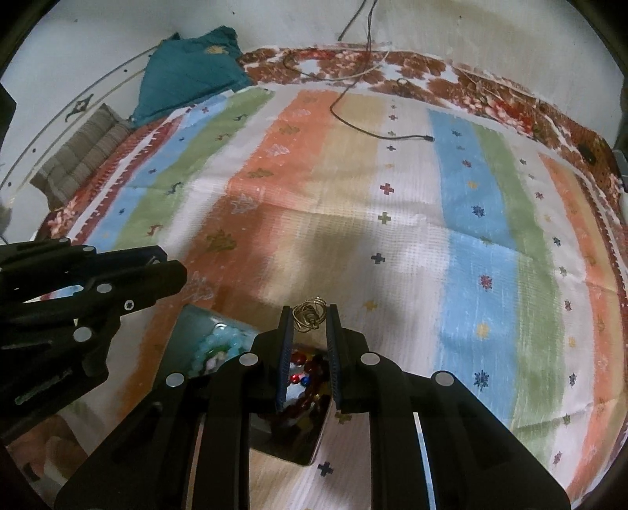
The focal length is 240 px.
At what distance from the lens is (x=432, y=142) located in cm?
37.2

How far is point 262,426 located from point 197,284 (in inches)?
6.63

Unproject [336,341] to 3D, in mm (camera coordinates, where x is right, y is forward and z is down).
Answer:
(9, 89, 33)

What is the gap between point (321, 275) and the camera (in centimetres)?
26.1

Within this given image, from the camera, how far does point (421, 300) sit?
233 millimetres

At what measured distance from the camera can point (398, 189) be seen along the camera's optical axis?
314 millimetres

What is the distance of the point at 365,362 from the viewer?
0.075 m

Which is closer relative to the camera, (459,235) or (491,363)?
(491,363)

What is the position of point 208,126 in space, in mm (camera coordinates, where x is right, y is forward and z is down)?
(-242, 460, -300)

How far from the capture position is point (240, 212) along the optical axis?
31.2 centimetres

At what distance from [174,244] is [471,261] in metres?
0.380

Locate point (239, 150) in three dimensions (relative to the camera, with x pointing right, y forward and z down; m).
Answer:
(-0.131, 0.386, -0.189)

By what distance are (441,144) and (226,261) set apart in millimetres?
414

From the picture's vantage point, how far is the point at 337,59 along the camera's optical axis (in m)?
0.598

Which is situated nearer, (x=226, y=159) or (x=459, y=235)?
(x=459, y=235)

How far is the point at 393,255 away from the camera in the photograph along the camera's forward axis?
0.867ft

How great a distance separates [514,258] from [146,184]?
0.629 metres

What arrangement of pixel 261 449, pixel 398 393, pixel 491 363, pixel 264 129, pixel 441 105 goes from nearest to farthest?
pixel 398 393 → pixel 261 449 → pixel 491 363 → pixel 264 129 → pixel 441 105

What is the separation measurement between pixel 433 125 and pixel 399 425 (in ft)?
1.740

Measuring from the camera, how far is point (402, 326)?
22.2 centimetres

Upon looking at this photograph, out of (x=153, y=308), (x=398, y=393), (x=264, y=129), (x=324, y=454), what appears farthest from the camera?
(x=264, y=129)

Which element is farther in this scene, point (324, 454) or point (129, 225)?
point (129, 225)

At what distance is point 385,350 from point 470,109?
65.9cm
